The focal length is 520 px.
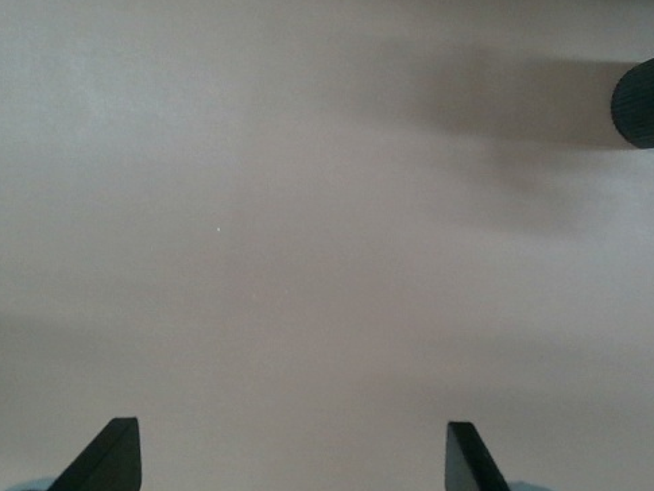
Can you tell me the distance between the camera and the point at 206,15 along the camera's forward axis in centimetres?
57.0

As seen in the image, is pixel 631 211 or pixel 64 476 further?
pixel 631 211

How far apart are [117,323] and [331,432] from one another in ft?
0.915

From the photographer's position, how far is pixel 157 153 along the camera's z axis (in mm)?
584

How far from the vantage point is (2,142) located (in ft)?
1.910

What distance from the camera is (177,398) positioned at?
24.06 inches

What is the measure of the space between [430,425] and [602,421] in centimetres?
20.6

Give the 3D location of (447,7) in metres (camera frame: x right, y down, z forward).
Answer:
(0.132, -0.262, 0.570)

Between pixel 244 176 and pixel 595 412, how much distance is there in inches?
19.56

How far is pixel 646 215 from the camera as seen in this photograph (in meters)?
0.593

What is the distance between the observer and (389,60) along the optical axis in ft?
1.887

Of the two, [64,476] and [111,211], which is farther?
[111,211]

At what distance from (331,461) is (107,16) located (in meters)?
0.566

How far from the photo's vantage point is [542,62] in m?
0.576

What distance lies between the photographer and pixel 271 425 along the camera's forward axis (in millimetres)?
614

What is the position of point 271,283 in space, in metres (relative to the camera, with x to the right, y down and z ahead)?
(-0.063, 0.044, 0.599)

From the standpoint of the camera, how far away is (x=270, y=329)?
1.980ft

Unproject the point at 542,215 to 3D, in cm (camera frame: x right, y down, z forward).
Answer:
(24.6, -3.5, 59.2)

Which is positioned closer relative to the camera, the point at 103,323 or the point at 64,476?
the point at 64,476

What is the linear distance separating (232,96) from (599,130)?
0.414 metres

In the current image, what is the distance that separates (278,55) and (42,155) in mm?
287
